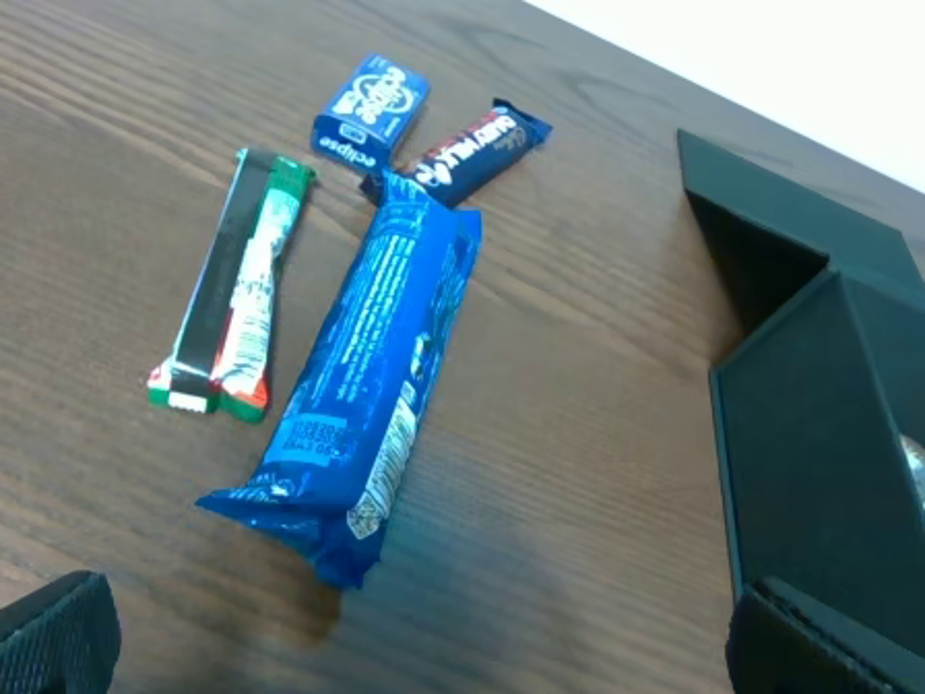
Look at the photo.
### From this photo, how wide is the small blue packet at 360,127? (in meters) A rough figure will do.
Maybe 0.04 meters.

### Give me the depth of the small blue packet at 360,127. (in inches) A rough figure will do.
About 13 inches from the camera.

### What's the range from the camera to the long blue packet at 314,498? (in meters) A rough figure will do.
About 0.19 meters.

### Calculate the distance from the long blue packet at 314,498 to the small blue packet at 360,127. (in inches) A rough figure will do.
About 8 inches apart.

